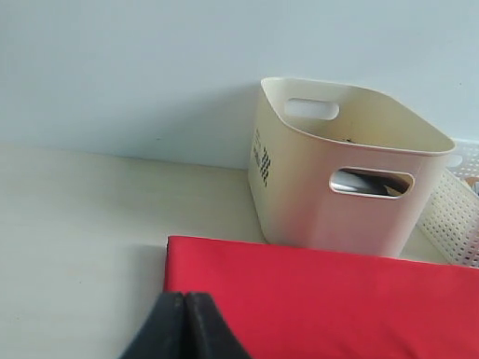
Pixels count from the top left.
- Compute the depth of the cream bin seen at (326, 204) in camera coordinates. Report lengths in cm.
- 46.2 centimetres.
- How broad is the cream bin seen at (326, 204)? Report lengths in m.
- Maybe 0.226 metres.
